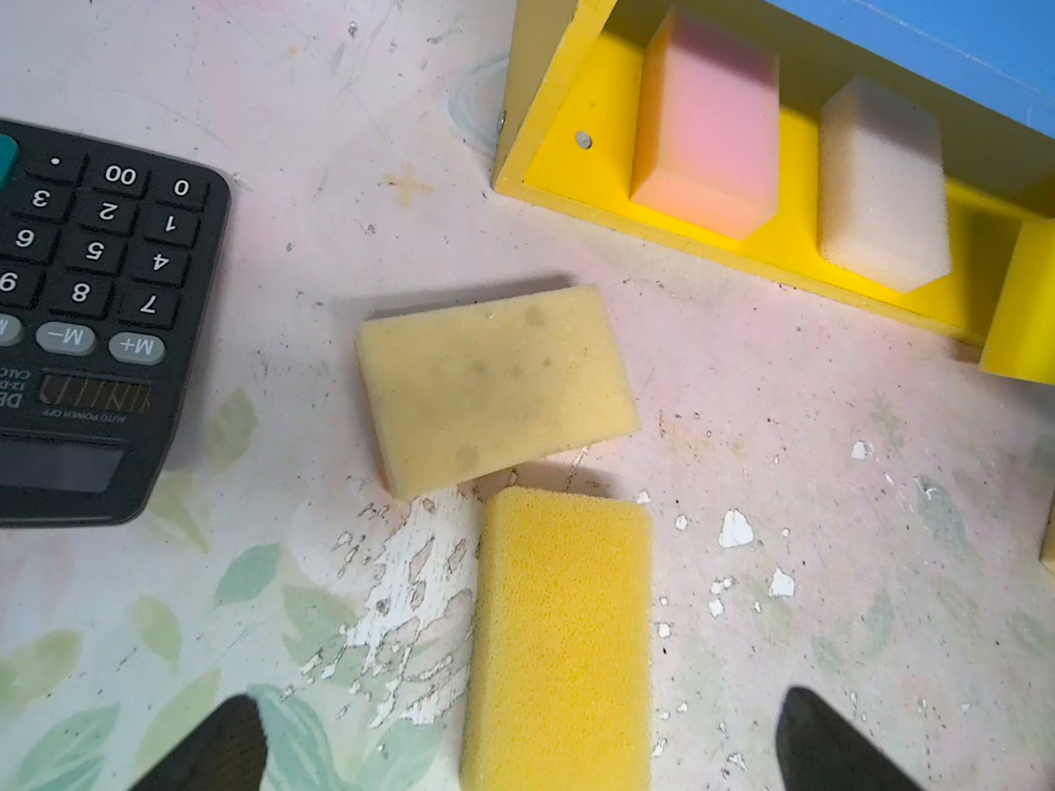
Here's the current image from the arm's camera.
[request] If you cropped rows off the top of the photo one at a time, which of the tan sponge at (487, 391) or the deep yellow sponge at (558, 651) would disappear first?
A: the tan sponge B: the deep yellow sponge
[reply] A
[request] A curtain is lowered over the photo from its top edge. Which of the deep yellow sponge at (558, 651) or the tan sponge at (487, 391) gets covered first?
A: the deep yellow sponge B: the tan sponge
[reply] B
